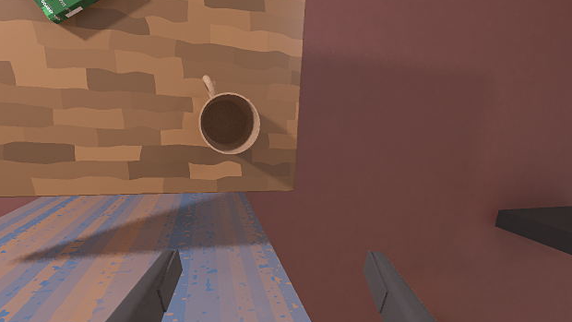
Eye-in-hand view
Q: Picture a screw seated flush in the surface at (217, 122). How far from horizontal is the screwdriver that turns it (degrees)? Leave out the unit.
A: 90
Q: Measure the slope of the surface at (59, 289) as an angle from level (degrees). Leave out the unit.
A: 90
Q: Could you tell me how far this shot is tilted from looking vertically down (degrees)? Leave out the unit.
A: 19
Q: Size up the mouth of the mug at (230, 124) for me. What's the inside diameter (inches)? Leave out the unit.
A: 3.0
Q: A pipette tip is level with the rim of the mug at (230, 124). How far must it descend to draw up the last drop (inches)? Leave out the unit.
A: 4.0
